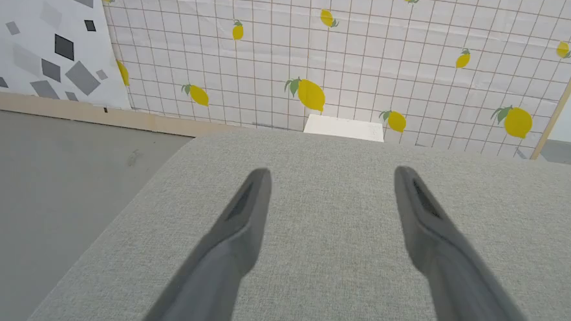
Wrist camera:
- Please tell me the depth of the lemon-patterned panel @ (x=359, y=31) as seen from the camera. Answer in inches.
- about 30.1 inches
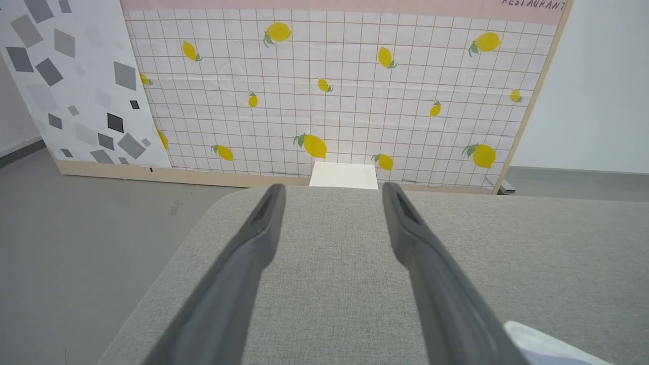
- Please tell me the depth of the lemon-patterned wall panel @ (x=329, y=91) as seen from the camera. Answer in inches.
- about 30.3 inches
